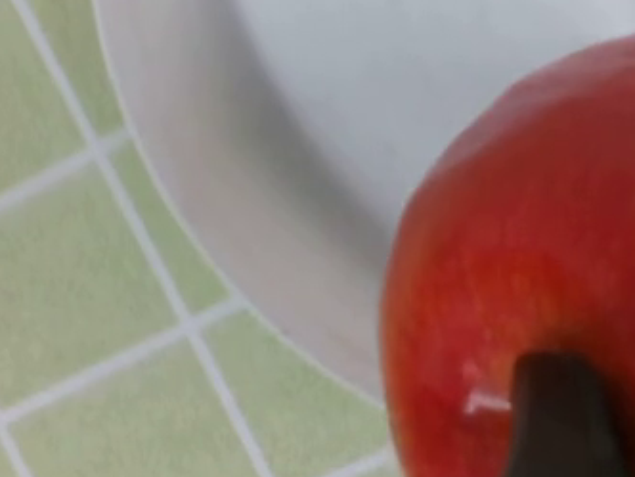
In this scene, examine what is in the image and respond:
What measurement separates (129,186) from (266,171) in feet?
0.11

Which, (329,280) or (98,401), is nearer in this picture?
(329,280)

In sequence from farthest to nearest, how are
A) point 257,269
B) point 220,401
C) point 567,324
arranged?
point 220,401
point 257,269
point 567,324

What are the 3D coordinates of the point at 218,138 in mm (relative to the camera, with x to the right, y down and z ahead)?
(-18, -19, 217)

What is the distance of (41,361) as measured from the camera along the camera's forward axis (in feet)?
0.81

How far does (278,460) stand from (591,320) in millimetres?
141

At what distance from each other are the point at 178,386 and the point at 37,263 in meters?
0.04

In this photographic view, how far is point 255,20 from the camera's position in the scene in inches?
8.67

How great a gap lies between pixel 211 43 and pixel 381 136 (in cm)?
3.7

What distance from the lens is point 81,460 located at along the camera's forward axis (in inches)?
9.71

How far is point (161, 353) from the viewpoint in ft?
0.78

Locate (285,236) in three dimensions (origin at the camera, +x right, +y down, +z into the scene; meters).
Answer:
(-0.006, 0.000, 0.215)

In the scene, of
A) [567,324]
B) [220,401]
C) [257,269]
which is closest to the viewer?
[567,324]

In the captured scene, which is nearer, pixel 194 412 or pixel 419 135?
pixel 419 135

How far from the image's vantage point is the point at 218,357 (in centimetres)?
23.4

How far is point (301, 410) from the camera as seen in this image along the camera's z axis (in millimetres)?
230

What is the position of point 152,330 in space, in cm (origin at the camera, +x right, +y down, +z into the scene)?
(-3.3, 1.9, 23.8)

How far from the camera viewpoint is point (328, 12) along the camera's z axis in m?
0.22

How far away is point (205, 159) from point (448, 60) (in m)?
0.05

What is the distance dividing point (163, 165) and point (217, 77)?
0.02 meters

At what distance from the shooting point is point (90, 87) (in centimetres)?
23.6

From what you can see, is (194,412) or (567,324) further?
(194,412)

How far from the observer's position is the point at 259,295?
209mm
